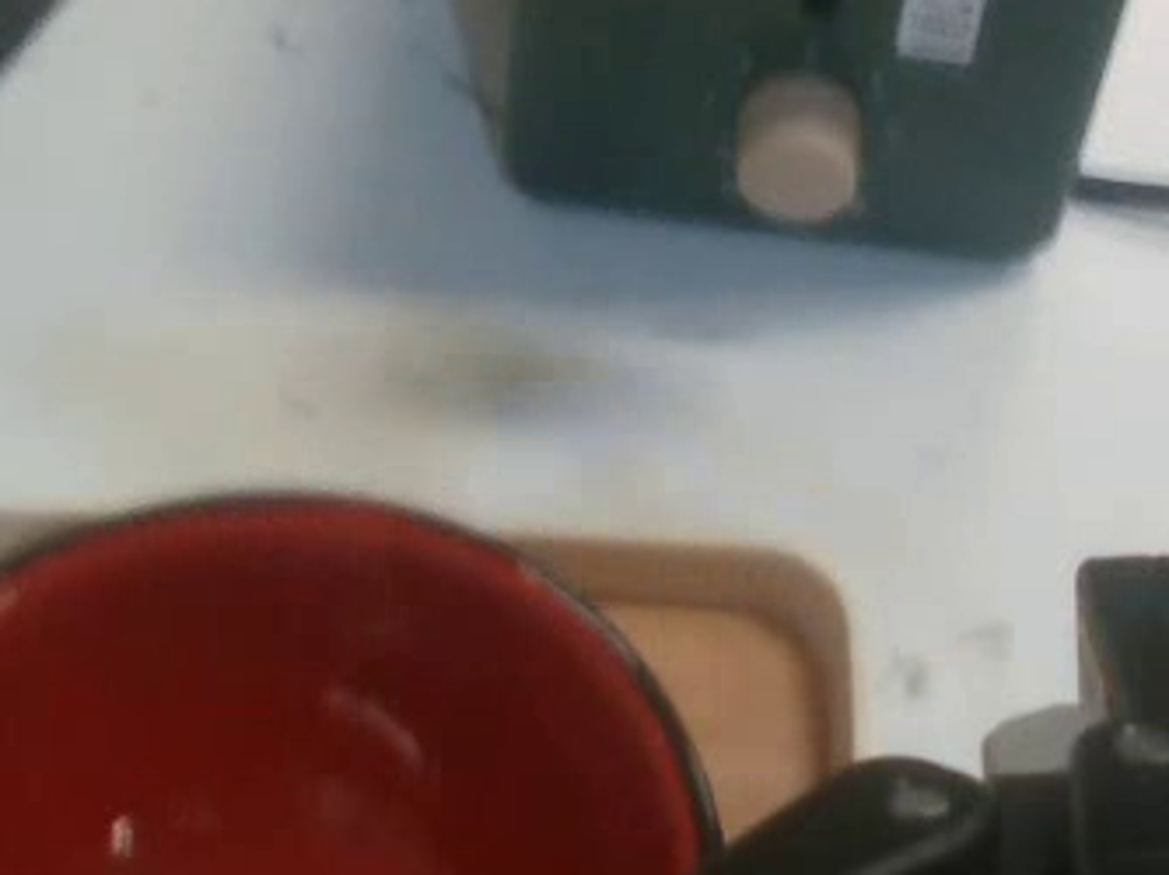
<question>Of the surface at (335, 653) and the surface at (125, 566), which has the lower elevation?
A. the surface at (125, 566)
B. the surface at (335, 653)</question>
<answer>B</answer>
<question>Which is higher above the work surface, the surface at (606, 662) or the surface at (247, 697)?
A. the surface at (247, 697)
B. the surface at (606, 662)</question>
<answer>B</answer>
